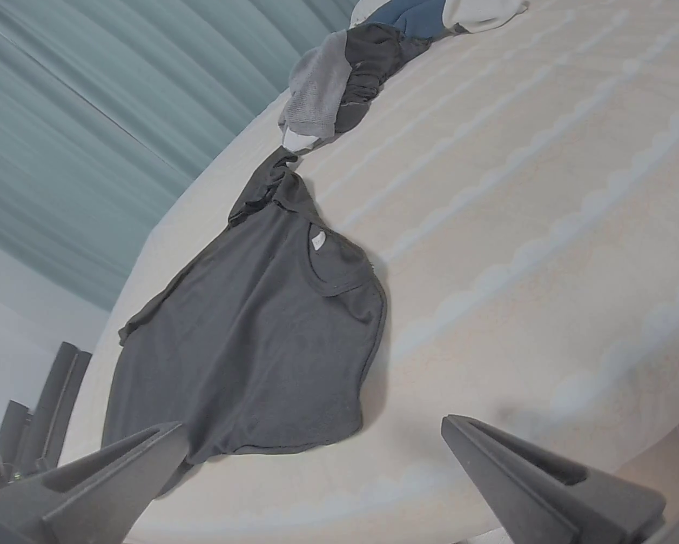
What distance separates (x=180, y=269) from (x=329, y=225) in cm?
43.4

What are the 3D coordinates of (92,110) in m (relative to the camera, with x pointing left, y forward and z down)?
(1.402, 1.115, -0.974)

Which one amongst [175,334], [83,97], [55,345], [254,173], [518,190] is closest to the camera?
[518,190]

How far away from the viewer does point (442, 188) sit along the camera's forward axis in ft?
0.75

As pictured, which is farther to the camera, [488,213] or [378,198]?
[378,198]

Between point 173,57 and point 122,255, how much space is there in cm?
148.4

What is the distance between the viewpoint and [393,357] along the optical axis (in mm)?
173

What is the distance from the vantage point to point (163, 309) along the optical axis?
48.3 centimetres

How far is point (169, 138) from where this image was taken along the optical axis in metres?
1.39

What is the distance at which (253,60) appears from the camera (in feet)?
4.10

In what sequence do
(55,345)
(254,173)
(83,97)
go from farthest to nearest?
(55,345), (83,97), (254,173)

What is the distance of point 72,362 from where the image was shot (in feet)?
5.29

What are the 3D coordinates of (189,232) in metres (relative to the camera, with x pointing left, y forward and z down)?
(0.410, 0.702, -0.113)

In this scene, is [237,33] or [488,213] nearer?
[488,213]

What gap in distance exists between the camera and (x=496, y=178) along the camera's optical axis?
199 millimetres

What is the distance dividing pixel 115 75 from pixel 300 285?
70.71 inches

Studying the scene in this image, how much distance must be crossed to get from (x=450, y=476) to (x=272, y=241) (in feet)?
0.98

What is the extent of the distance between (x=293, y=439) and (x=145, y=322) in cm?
51.5

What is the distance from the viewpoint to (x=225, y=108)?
1.38 meters

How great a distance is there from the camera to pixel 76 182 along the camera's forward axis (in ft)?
4.39

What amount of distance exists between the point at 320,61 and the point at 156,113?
1.47 m

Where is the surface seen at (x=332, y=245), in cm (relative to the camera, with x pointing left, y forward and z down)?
(0.7, 27.0, -2.6)

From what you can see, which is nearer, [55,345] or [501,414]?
[501,414]
